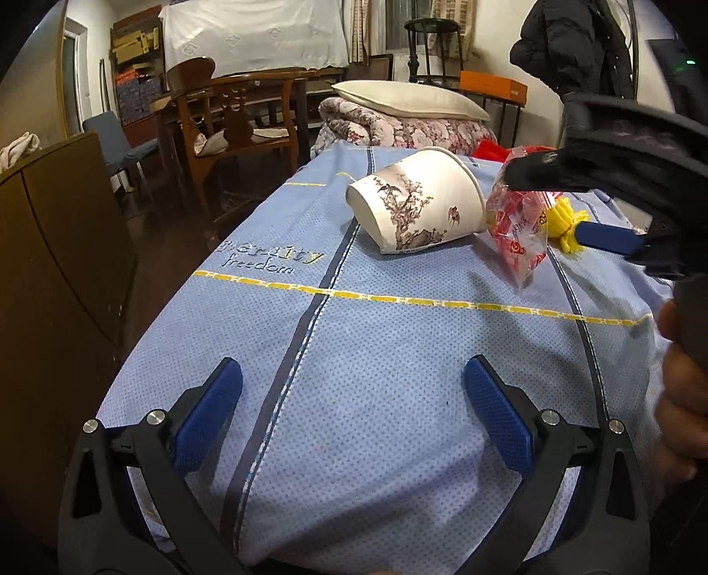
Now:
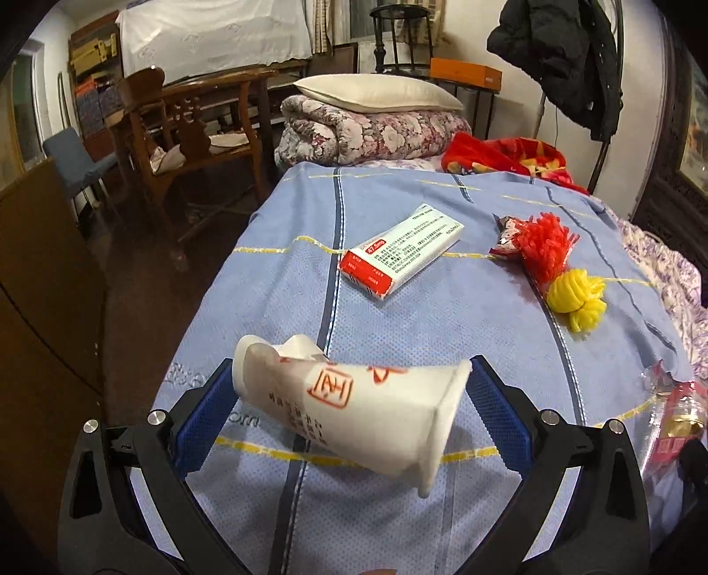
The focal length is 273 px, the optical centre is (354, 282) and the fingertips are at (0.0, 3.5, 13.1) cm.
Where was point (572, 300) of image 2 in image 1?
[559, 221]
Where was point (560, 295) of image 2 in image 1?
[549, 218]
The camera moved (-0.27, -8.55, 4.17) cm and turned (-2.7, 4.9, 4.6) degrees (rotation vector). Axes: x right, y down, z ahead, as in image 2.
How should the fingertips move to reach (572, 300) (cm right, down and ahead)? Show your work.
In image 1: (559, 221)
Lens distortion: too large to triangulate
Depth ~ 14.7 cm
Right of the camera ~ 15.4 cm
Down from the camera ~ 1.2 cm
Offset = (right, down, depth) - fingertips = (15.4, 1.2, 14.7) - (0.0, 3.5, 13.1) = (15.4, -2.3, 1.6) cm
Would the fingertips close on that exact spot? no
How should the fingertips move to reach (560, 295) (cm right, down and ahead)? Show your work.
In image 1: (549, 218)
Lens distortion: too large to triangulate
Depth ~ 15.5 cm
Right of the camera ~ 14.8 cm
Down from the camera ~ 0.9 cm
Offset = (right, down, depth) - fingertips = (14.8, 0.9, 15.5) - (0.0, 3.5, 13.1) = (14.8, -2.6, 2.4) cm
Would the fingertips close on that exact spot? no
